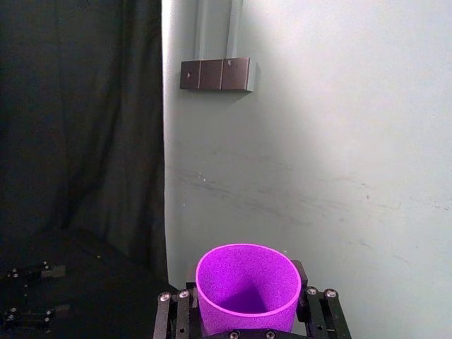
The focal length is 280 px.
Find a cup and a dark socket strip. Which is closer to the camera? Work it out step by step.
Cup: pixel (246, 282), depth ≈ 16.2 cm
Dark socket strip: pixel (216, 74), depth ≈ 83.5 cm
Compare the depths: 16.2 < 83.5
Closer to the camera: cup
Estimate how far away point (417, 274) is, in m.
0.60
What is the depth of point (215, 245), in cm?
94.0
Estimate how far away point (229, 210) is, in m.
0.89
